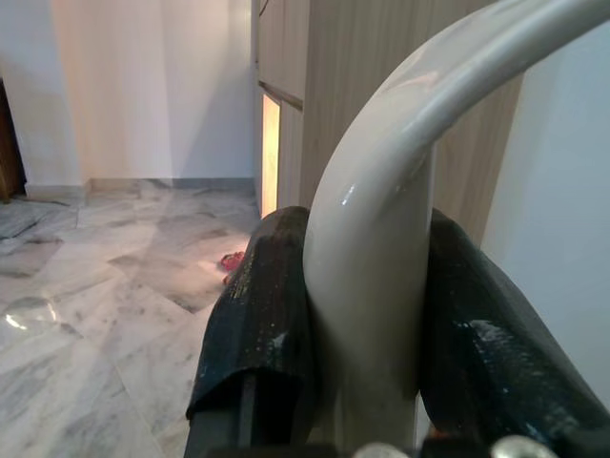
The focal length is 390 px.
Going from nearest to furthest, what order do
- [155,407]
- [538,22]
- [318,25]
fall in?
[538,22], [318,25], [155,407]

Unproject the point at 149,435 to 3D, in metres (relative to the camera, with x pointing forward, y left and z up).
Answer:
(0.877, 0.357, -0.482)

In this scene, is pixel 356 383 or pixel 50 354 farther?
pixel 50 354

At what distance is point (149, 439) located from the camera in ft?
2.854

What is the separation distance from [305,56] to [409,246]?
732 mm

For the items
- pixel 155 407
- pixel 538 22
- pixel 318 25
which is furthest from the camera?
pixel 155 407

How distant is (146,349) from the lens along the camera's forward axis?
112.4cm

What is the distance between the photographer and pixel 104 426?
89.4 cm

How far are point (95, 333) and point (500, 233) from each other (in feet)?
3.817

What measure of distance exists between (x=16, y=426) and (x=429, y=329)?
1156mm

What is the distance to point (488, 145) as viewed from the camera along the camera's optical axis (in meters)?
0.804

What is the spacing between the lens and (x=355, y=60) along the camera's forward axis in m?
0.721

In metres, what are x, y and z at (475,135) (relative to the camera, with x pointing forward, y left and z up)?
(0.794, -0.350, 0.184)

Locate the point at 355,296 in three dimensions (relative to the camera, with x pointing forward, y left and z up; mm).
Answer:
(60, -8, -11)

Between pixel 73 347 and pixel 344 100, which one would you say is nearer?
pixel 344 100

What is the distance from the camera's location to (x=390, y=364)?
65 mm

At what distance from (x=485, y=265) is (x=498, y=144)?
849 millimetres

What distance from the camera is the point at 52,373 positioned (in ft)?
3.366

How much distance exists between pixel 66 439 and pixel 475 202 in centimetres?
104.6

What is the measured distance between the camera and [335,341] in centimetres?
6.3

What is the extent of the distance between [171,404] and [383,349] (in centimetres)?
104.9

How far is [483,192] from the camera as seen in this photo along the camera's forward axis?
2.731ft

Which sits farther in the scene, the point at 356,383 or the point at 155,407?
the point at 155,407
